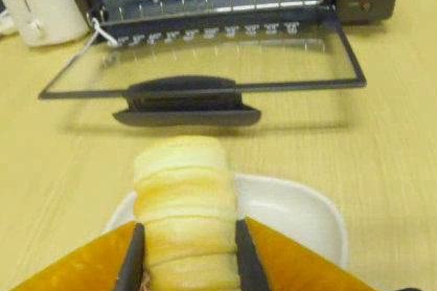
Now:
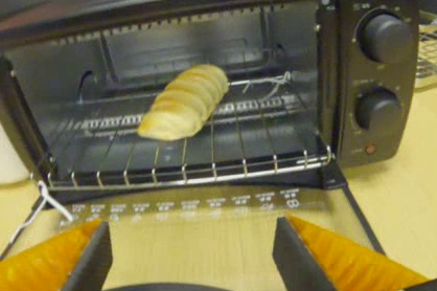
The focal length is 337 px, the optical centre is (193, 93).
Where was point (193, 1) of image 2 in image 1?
out of view
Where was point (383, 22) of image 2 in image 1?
out of view
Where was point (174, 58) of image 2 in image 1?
out of view
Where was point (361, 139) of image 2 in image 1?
out of view
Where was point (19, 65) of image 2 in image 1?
out of view
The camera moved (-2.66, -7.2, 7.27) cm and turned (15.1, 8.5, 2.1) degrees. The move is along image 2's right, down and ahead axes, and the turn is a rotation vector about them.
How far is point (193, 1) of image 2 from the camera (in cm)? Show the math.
In image 1: out of view, so can't triangulate
Estimated depth ≈ 20.1 cm
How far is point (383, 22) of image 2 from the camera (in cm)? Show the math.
In image 1: out of view, so can't triangulate
Estimated depth ≈ 18.7 cm
